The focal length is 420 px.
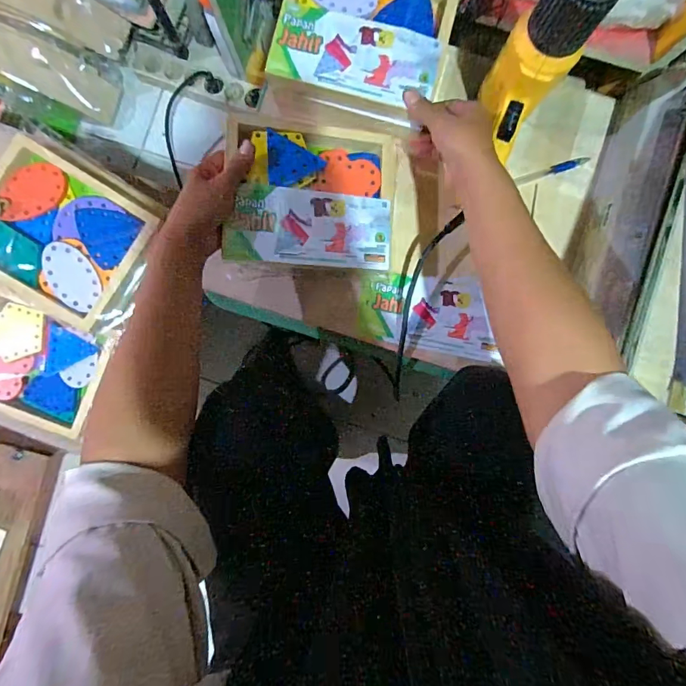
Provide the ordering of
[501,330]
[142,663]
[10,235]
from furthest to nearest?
[10,235], [501,330], [142,663]

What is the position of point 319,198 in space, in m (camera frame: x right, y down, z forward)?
(-0.025, -0.159, 0.450)

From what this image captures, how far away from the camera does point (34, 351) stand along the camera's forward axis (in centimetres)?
60.0

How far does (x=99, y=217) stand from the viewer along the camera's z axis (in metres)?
0.498

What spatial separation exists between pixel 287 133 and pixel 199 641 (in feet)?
1.459

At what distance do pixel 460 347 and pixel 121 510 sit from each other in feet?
1.307

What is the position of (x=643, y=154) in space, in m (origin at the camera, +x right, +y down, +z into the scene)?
(0.344, -0.218, 0.459)

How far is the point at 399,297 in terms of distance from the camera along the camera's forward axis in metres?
0.533

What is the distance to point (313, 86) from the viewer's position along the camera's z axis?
0.439 metres

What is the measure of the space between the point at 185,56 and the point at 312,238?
66.3 centimetres

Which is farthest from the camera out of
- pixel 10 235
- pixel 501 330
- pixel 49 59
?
pixel 49 59

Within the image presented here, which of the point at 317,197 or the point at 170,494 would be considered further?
the point at 317,197

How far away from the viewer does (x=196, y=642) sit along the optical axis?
26.2 centimetres

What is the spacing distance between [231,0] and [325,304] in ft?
1.706

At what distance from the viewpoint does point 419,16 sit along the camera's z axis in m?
0.444

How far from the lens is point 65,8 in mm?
715

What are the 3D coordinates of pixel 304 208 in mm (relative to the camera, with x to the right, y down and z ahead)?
(-41, -147, 447)

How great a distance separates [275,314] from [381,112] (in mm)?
271

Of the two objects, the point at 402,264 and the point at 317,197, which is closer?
the point at 317,197

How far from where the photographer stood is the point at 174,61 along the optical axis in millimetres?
813

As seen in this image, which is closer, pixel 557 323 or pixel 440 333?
pixel 557 323

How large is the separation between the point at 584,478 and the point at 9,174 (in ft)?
2.096

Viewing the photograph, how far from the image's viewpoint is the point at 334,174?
45.7cm
